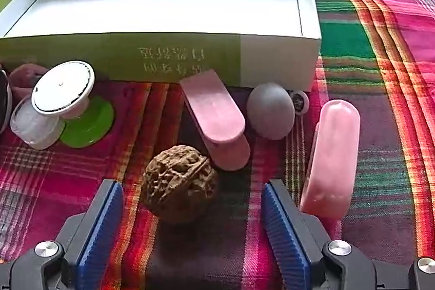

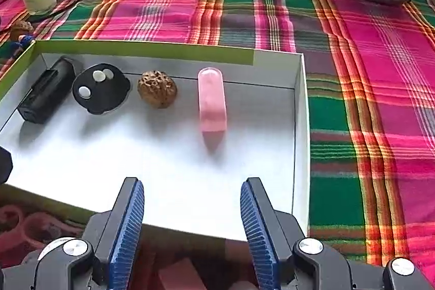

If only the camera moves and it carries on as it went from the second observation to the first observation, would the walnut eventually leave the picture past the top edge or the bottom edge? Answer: The bottom edge.
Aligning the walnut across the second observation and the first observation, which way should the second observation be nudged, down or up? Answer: Down.
